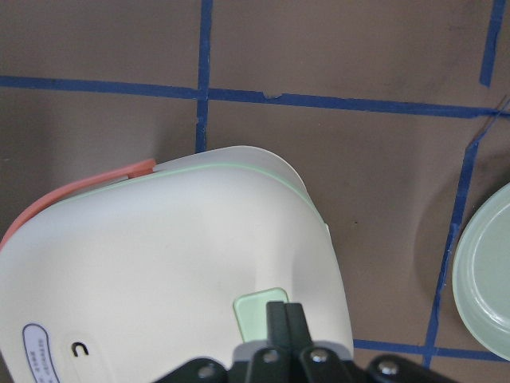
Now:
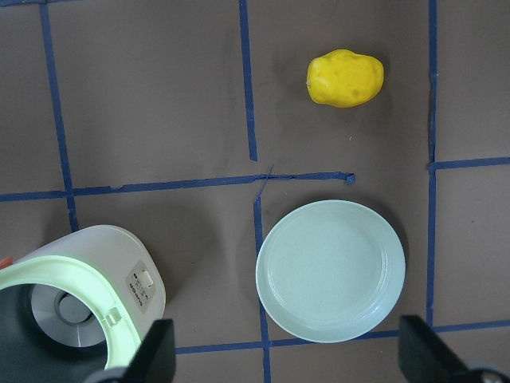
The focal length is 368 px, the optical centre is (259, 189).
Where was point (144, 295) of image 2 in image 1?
hidden
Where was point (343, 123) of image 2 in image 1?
out of view
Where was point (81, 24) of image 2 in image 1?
out of view
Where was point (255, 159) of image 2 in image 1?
[486, 84]
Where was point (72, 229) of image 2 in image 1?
[197, 146]
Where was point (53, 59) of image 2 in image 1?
out of view
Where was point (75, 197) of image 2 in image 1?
[210, 101]
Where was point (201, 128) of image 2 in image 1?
[417, 21]
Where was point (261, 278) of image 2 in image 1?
[459, 261]
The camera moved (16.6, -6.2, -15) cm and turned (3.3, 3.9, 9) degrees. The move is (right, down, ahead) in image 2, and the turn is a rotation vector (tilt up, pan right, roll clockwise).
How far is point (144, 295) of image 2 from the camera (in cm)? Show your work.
Match in image 1: hidden, so can't triangulate
Estimated depth ≈ 40.5 cm
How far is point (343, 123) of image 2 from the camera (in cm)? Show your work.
Match in image 1: out of view, so can't triangulate
Estimated depth ≈ 48.1 cm
